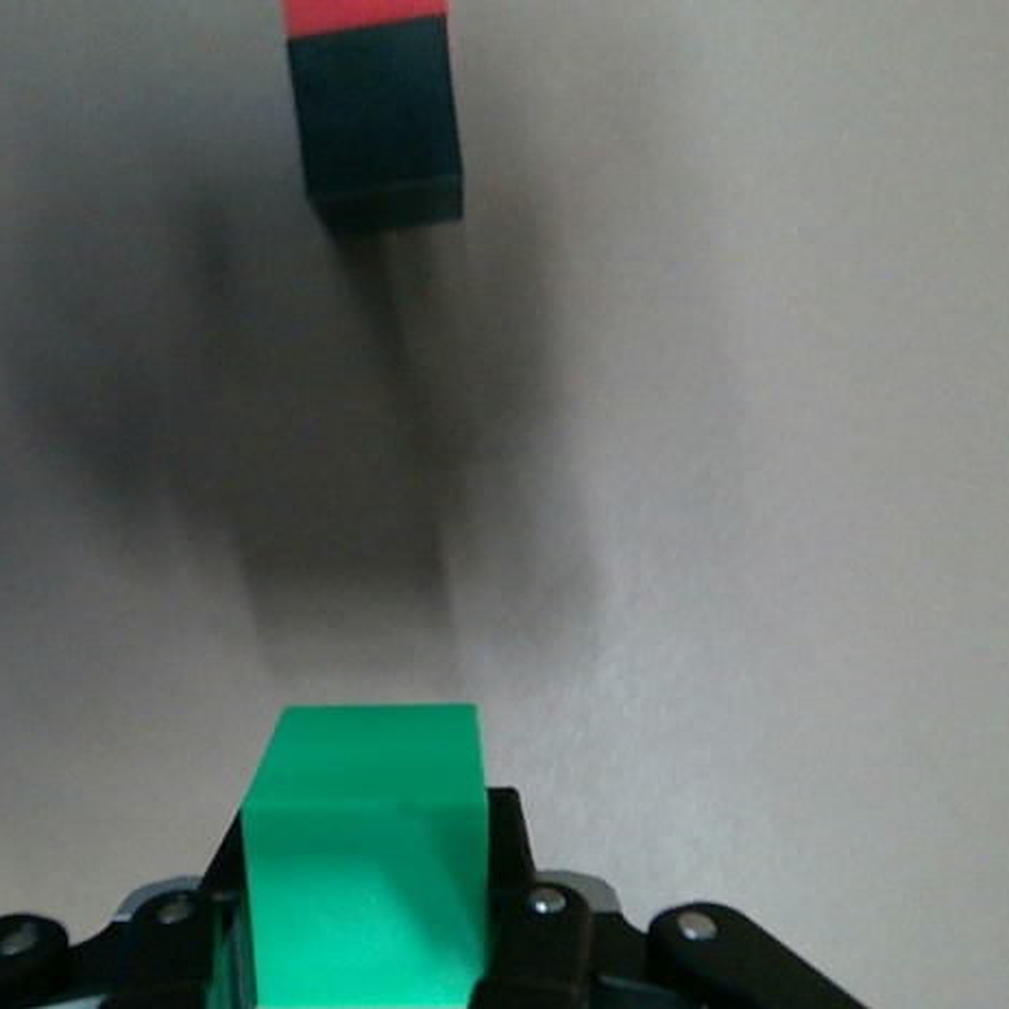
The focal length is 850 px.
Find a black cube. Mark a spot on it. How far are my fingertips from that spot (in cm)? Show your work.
Where the fingertips would meet: at (381, 833), depth ≈ 16.4 cm
Black cube: at (375, 131), depth ≈ 17.0 cm
Forward = object depth - fingertip depth = 17.0 - 16.4 = 0.6 cm
Right of the fingertips ≈ -0.2 cm
Down from the fingertips ≈ -14.0 cm
Total distance = √(forward² + right² + down²) = √(0.6² + (-0.2)² + (-14.0)²) = 14.0 cm
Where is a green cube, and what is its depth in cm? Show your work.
Pixel: (367, 859)
Opposite edges: (245, 858), (487, 858)
Span in pixels = 487 - 245 = 242 px
Actual span ≈ 3.5 cm
Depth = focal length × actual span / span in pixels = 850 × 3.5 / 242 = 12.3 cm
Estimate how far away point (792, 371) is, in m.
0.211
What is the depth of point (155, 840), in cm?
22.7
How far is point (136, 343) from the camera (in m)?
0.217
